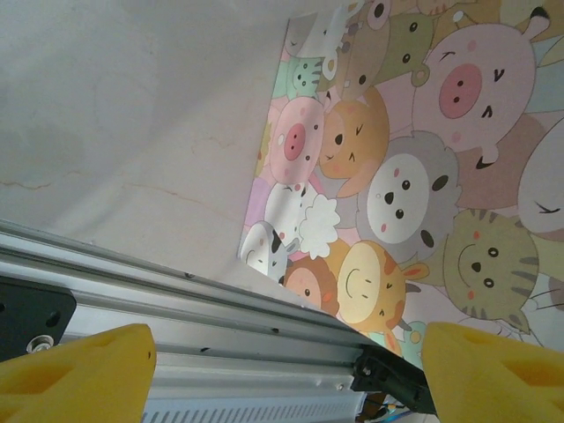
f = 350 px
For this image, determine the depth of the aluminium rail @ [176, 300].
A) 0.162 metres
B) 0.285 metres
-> B
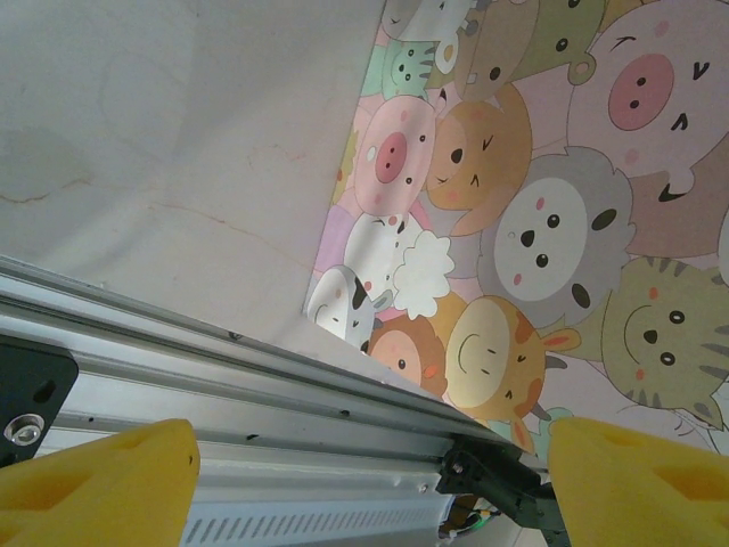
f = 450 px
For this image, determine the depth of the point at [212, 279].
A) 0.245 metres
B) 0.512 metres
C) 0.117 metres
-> A
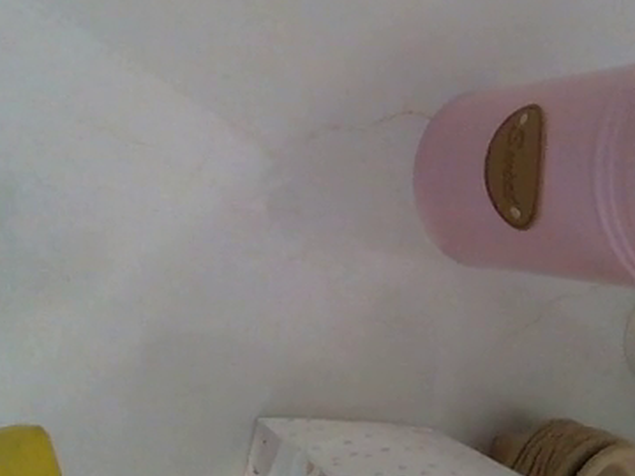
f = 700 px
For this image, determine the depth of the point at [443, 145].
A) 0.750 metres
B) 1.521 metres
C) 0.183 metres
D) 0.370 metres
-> D
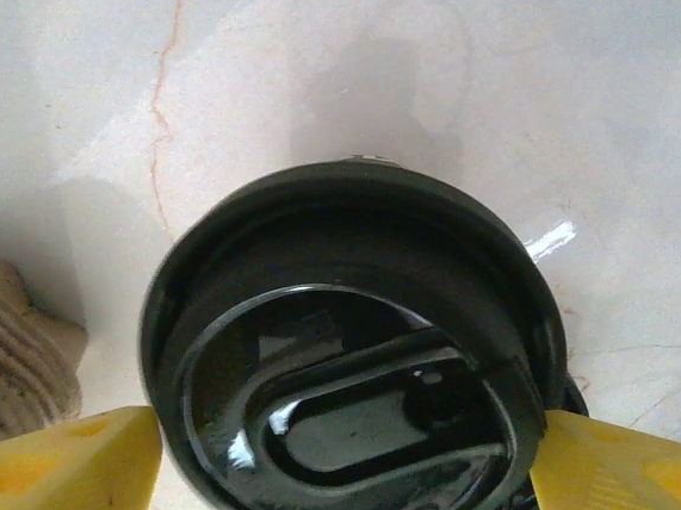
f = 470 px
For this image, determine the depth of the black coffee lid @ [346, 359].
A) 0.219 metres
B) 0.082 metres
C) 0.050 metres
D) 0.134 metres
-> B
